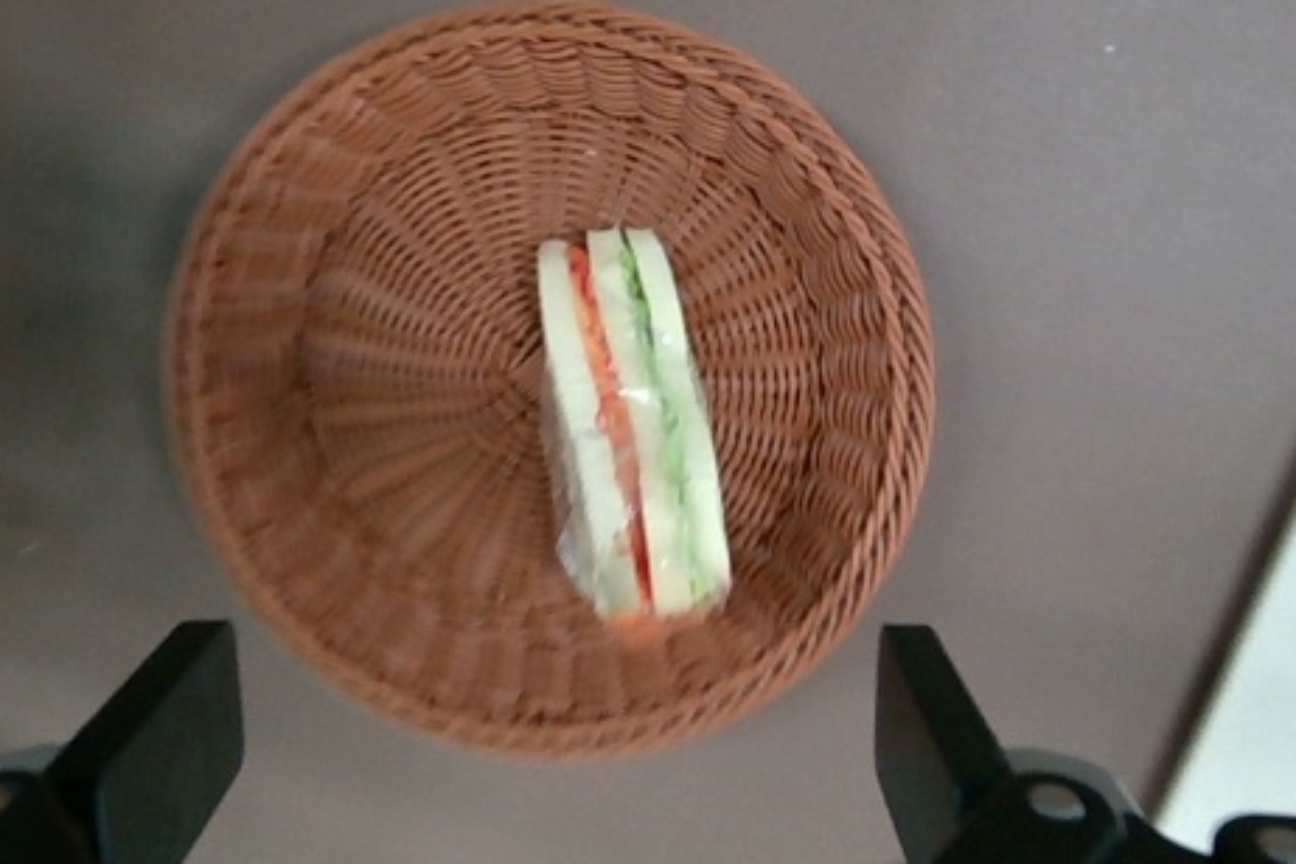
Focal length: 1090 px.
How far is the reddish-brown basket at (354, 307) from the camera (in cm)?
41.9
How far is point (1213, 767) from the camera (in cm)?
46.8
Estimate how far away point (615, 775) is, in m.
0.492
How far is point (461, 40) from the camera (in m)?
0.393
